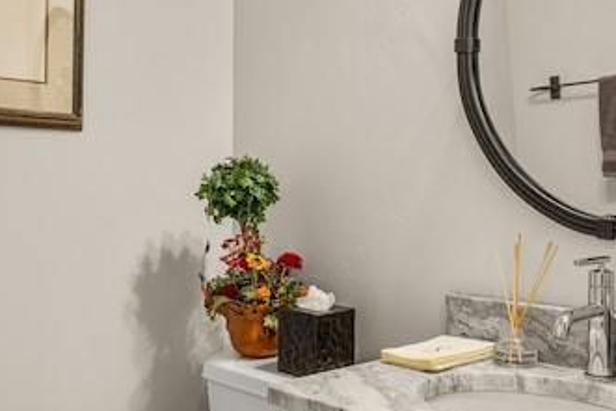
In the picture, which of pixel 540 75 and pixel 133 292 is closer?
pixel 540 75

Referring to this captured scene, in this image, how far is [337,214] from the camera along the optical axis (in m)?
1.73

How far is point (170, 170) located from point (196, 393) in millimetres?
597

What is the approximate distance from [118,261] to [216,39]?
0.67 meters

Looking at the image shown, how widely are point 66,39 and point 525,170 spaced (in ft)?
3.49

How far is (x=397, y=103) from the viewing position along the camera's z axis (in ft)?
5.22

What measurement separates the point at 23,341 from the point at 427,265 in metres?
0.91

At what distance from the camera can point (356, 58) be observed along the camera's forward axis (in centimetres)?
167

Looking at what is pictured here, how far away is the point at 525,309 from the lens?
1.31 metres

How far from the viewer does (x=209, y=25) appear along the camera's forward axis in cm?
193

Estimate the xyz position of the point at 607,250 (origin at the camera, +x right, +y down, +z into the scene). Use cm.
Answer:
(52, 8, 126)

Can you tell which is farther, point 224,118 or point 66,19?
point 224,118

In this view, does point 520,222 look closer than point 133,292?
Yes

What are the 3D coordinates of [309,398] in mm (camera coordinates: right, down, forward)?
(2, 295, 1089)

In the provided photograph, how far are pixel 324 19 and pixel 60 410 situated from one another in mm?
1121

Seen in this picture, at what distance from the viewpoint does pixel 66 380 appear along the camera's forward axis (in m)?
1.65

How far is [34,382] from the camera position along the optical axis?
5.26ft

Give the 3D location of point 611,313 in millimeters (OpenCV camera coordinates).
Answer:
(500, 178, 1190)

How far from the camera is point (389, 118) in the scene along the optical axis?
1607 mm

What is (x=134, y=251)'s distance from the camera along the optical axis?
177 cm

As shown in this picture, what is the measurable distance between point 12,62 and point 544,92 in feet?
3.70

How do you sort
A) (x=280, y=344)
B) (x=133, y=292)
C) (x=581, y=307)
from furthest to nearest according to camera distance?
(x=133, y=292) → (x=280, y=344) → (x=581, y=307)

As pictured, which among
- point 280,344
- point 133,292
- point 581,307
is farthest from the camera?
point 133,292
